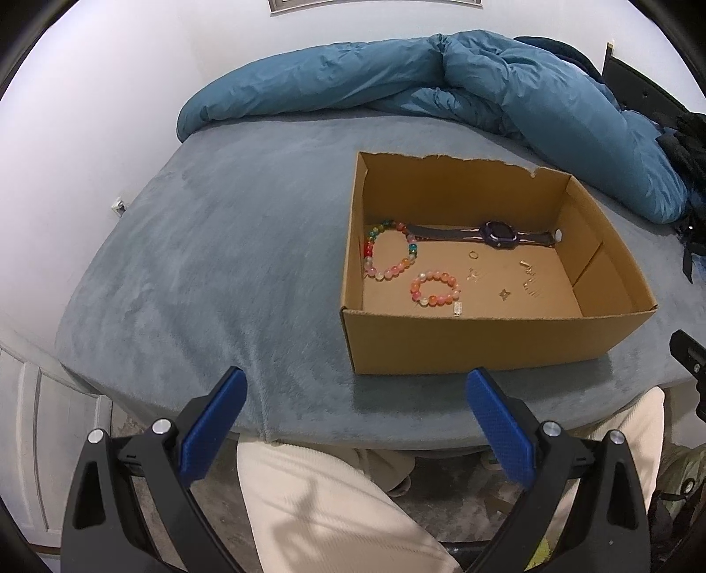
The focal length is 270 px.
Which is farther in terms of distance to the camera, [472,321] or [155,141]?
[155,141]

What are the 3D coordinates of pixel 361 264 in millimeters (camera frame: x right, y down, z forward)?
(9, -34, 281)

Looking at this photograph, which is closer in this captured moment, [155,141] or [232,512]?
[232,512]

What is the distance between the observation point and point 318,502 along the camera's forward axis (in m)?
0.211

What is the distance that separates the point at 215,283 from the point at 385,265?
8.39 inches

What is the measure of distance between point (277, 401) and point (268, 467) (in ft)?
0.261

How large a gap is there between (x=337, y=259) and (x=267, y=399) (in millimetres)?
180

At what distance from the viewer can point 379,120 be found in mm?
584

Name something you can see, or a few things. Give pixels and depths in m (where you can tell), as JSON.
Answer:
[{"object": "multicoloured bead bracelet", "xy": [388, 255]}, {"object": "pink-orange bead bracelet", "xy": [435, 289]}, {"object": "purple watch", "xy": [498, 232], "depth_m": 0.319}, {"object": "crumpled blue duvet", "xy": [441, 83], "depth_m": 0.542}, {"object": "open cardboard box", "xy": [480, 341], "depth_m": 0.174}]

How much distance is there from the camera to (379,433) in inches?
8.87

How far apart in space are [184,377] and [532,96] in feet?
2.415

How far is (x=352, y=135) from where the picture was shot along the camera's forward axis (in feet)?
1.763

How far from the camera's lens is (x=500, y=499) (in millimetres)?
523

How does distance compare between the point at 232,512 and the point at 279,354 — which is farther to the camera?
the point at 232,512

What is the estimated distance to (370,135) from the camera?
531 mm

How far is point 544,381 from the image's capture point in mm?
221

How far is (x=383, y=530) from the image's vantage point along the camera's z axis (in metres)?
0.194

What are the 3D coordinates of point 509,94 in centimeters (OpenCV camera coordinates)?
(32.5, -41.9, 37.4)
